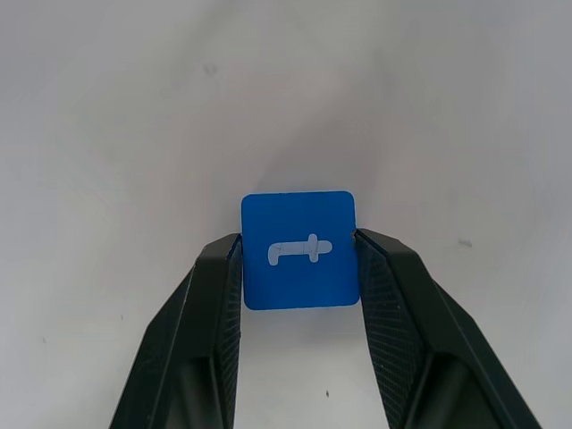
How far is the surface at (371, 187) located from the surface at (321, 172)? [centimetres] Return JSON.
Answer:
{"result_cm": 1.8}
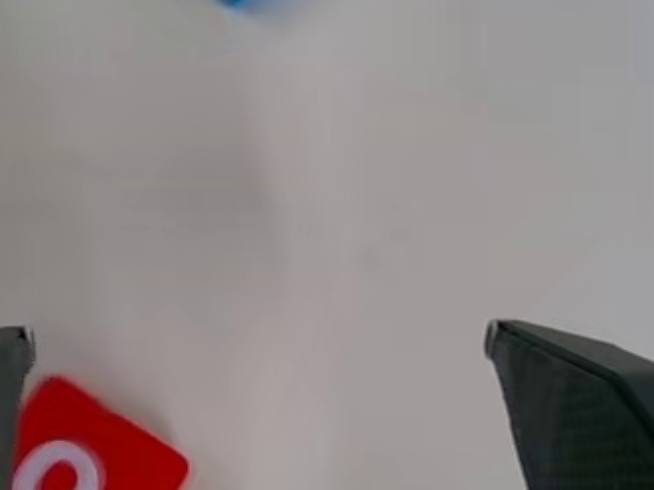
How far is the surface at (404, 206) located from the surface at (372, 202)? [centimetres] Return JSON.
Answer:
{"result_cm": 0.8}
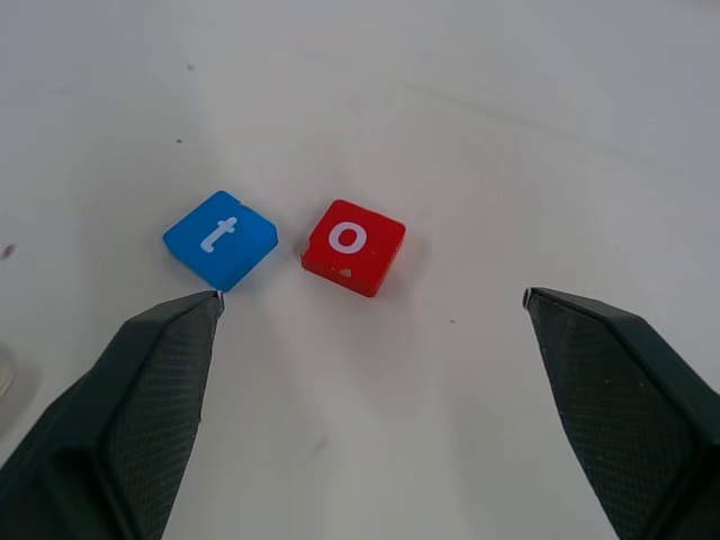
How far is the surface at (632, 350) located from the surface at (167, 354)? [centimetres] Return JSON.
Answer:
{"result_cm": 7.4}
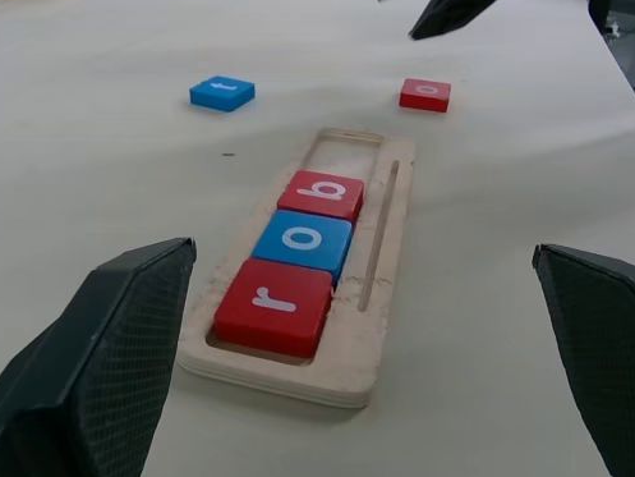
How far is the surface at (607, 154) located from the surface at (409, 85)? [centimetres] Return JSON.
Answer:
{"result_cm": 14.1}
